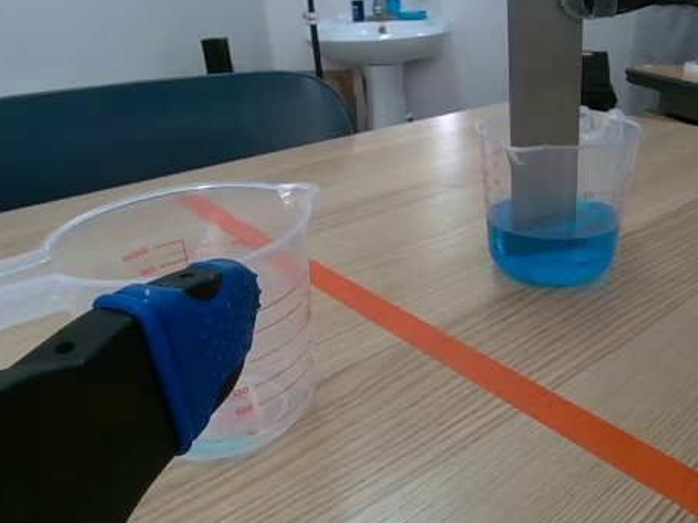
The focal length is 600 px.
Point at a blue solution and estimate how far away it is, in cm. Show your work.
Location: (557, 255)
Edges: (489, 242), (614, 244)
Apparent size = √((614 - 489)² + (244 - 242)²) = 125 px
Actual size ≈ 7.2 cm
Depth = focal length · actual size / apparent size = 600 · 7.2 / 125 = 34.6 cm
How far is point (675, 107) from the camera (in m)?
1.005
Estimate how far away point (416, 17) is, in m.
2.572
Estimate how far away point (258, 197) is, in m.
0.249
